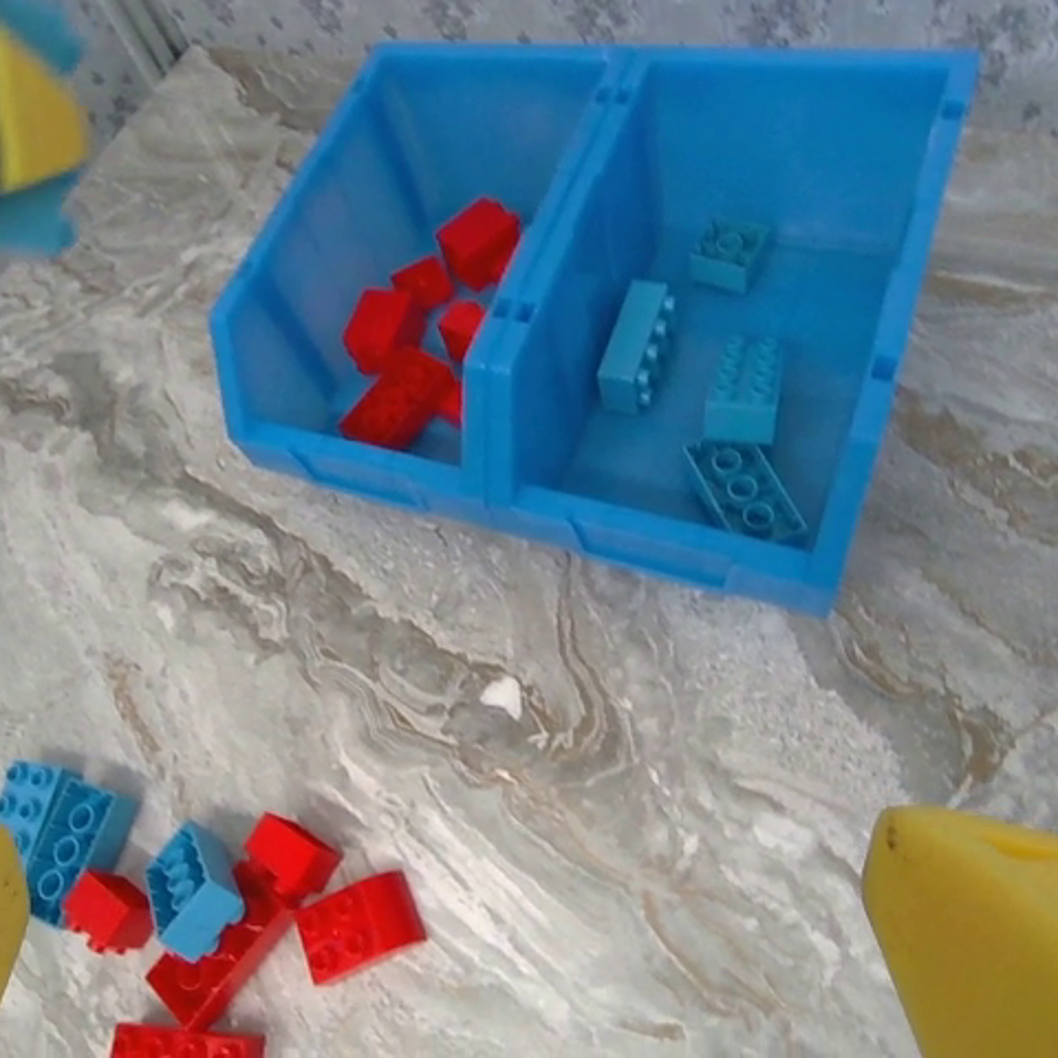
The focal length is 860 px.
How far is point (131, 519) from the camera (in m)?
0.53
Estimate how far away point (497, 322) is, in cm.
37.0
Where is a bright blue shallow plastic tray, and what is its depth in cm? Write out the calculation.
Pixel: (616, 148)
Opposite edges: (507, 532), (632, 49)
Apparent size = √((632 − 507)² + (532 − 49)²) = 499 px
Real size ≈ 24.7 cm
Depth = focal length × real size / apparent size = 860 × 24.7 / 499 = 42.6 cm
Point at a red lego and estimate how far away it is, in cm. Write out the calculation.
Pixel: (360, 924)
Opposite edges: (304, 950), (410, 901)
Apparent size = √((410 − 304)² + (950 − 901)²) = 117 px
Real size ≈ 4.9 cm
Depth = focal length × real size / apparent size = 860 × 4.9 / 117 = 36.0 cm
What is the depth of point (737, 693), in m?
0.38
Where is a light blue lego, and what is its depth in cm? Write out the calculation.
Pixel: (195, 893)
Opposite edges: (158, 935), (226, 851)
Apparent size = √((226 − 158)² + (935 − 851)²) = 108 px
Real size ≈ 4.5 cm
Depth = focal length × real size / apparent size = 860 × 4.5 / 108 = 35.8 cm
